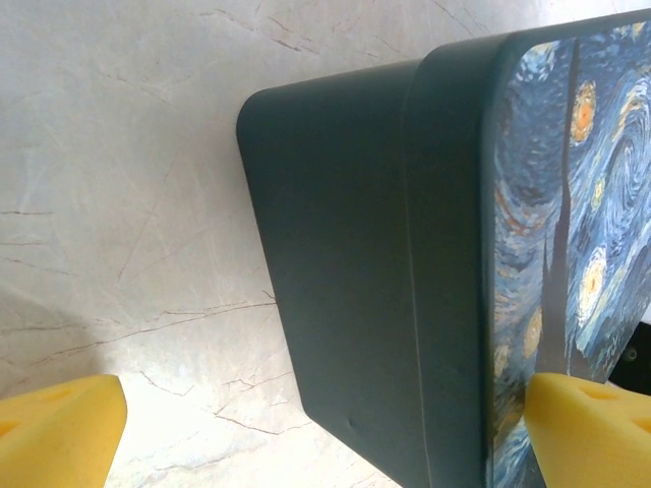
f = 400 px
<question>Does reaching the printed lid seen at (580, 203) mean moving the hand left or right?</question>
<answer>Right.</answer>
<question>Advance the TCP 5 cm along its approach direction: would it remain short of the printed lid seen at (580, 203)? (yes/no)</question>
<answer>No.</answer>
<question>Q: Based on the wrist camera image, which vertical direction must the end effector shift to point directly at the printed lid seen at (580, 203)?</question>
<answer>Up.</answer>
